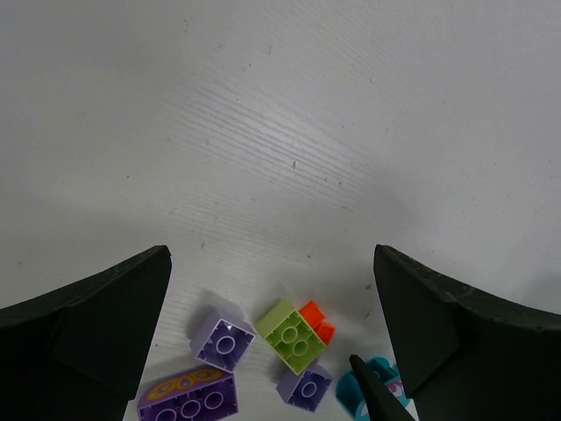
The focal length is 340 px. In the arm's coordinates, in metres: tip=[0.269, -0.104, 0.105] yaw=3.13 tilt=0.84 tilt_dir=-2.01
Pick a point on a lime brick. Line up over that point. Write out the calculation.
Lime brick: pixel (297, 335)
Where the gripper would land: (215, 221)
Error right in the image ≈ 0.056 m
Error up in the image ≈ -0.089 m
Image right, in the arm's axes = (cos(yaw), sin(yaw)) = (cos(3.13), sin(3.13)) = (-1.000, 0.012)
Image up, in the arm's axes = (-sin(yaw), cos(yaw)) = (-0.012, -1.000)
Move = error right × image right + error up × image up = 0.056 × (-1.000, 0.012) + (-0.089) × (-0.012, -1.000) = (-0.055, 0.090) m
New position = tip + move = (0.269, -0.104) + (-0.055, 0.090) = (0.214, -0.014) m
Distance to move = √((-0.055)² + 0.090²) = 0.105 m
Lined up before the move (within 0.02 m)? 0.105 ≥ 0.02, so no
